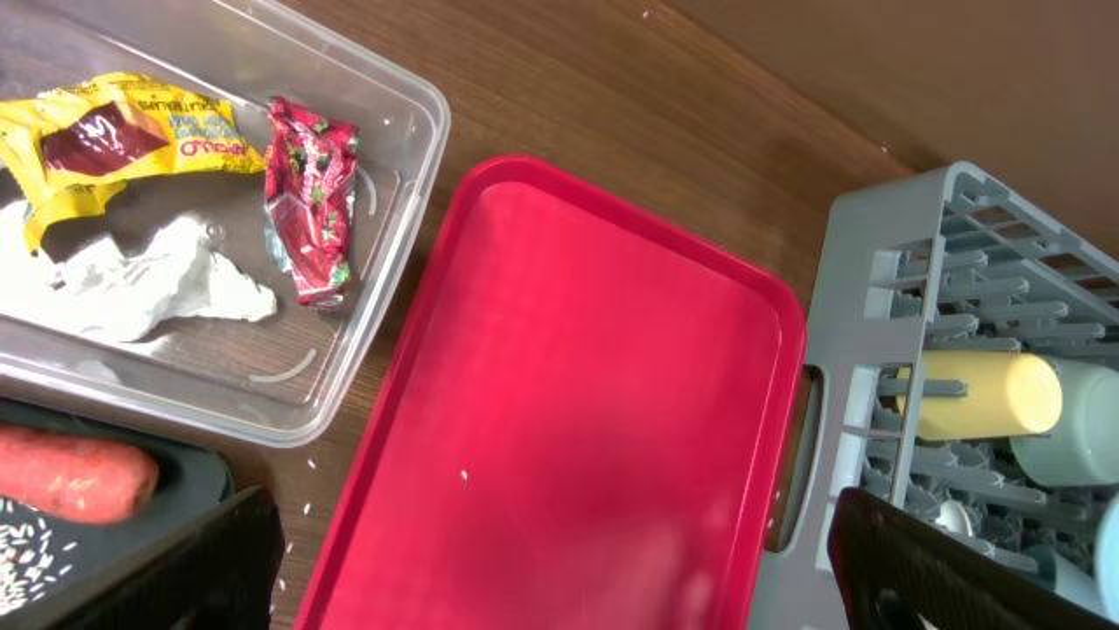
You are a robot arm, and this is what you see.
Operator: To bring the yellow wrapper @ 114,130 into the middle of the view after focusing on the red wrapper @ 312,151, should I tell the operator to pan left or right?
Robot: left
Operator: If the picture were reflected across its vertical centre line, is the red wrapper @ 312,151 then to the left or right of the yellow wrapper @ 114,130?
Robot: left
